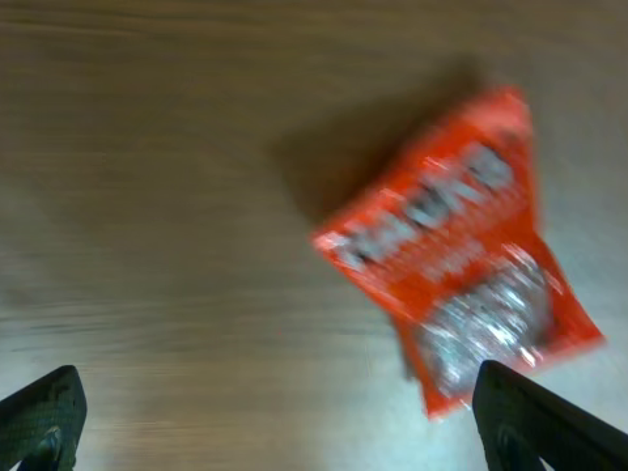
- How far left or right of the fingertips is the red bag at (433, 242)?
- Right 7.4 centimeters
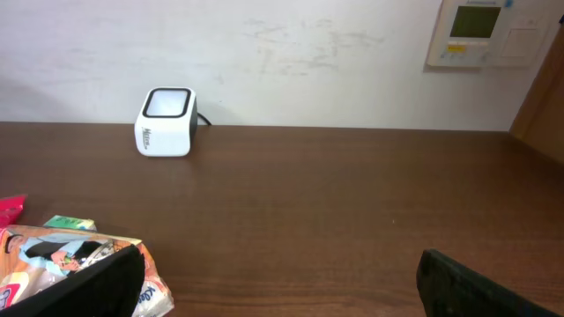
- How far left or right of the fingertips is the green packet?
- Left 22.3 centimeters
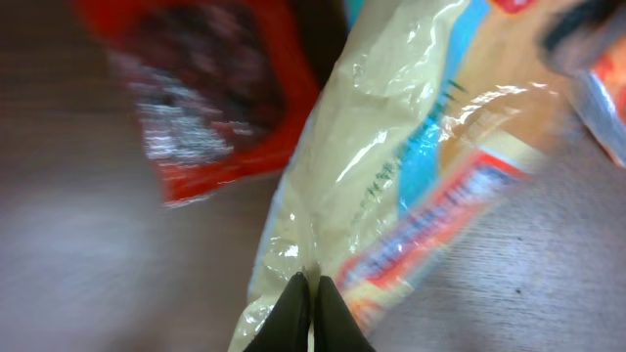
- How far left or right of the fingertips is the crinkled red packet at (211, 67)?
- Left 4.8 centimeters
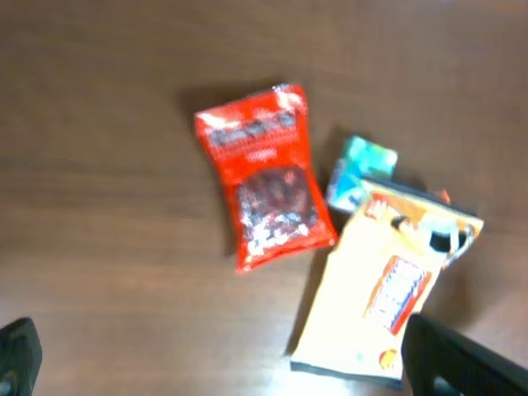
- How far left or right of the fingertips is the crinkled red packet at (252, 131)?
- Right 2.7 centimeters
